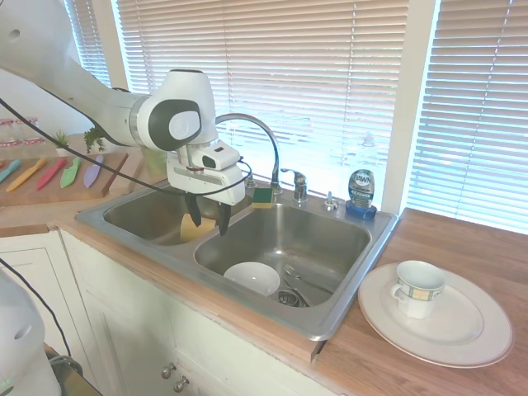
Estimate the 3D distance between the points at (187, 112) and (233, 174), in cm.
14.7
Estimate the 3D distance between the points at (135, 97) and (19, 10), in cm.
23.3
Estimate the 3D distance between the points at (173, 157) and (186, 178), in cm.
5.5
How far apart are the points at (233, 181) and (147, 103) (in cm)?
20.7
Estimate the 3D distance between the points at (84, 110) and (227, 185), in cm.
26.9
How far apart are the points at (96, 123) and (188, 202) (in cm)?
25.9
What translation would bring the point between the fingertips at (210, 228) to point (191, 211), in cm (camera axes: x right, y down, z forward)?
-4.4, -4.1, -0.3
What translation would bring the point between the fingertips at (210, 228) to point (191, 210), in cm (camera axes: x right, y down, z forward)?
-4.3, -4.3, -0.4
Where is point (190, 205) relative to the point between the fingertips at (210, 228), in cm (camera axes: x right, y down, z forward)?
-4.4, -5.6, -1.2
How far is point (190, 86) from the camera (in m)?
0.567
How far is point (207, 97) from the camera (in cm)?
59.6
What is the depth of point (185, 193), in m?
0.741
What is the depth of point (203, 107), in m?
0.594
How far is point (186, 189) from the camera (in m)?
0.720
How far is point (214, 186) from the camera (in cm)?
65.9
